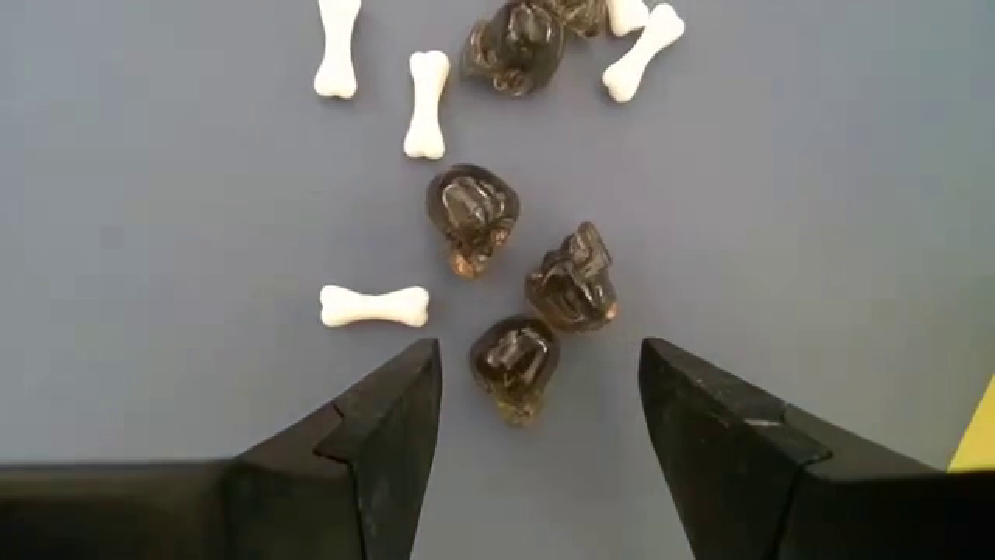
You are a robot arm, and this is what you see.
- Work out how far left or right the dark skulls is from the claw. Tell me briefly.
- Roughly 6mm to the left for the dark skulls.
